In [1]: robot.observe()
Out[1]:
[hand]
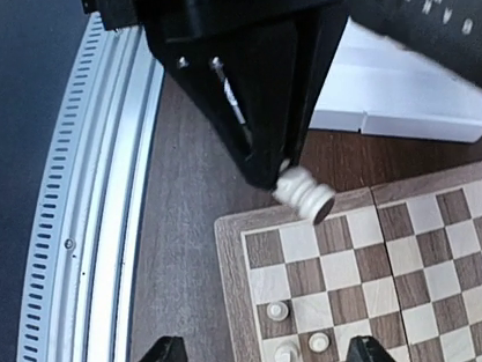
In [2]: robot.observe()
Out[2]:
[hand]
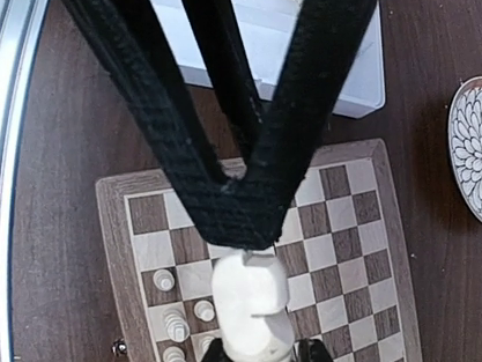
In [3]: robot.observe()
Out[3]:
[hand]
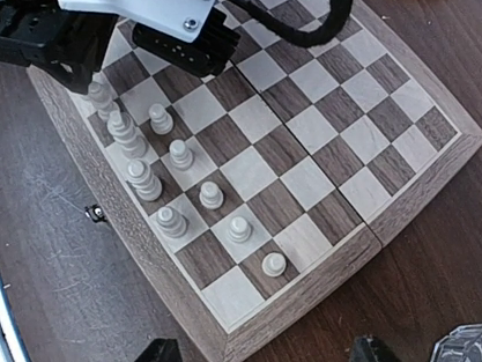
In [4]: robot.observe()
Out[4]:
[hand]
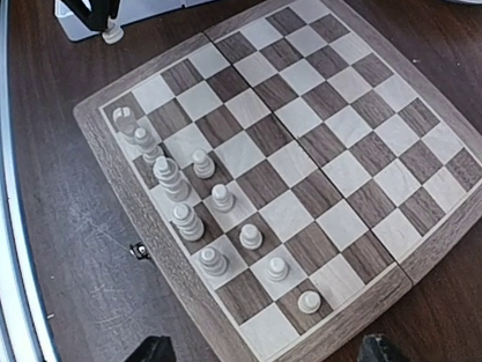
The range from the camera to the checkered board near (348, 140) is 30.7 centimetres.
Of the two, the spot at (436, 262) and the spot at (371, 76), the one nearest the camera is the spot at (436, 262).
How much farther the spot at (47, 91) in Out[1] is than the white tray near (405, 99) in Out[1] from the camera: 6.3 centimetres.
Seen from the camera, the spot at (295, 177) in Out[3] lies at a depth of 27.4 centimetres.
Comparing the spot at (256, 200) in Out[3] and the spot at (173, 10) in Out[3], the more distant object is the spot at (256, 200) in Out[3].
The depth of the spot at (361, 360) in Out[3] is 9.1 centimetres.
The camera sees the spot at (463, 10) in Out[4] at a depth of 39.2 centimetres.
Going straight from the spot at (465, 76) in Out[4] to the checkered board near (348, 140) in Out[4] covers 17.4 centimetres.
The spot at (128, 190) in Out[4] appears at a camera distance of 30.1 centimetres.
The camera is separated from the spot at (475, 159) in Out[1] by 35.6 centimetres.
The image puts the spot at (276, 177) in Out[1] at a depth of 16.2 centimetres.
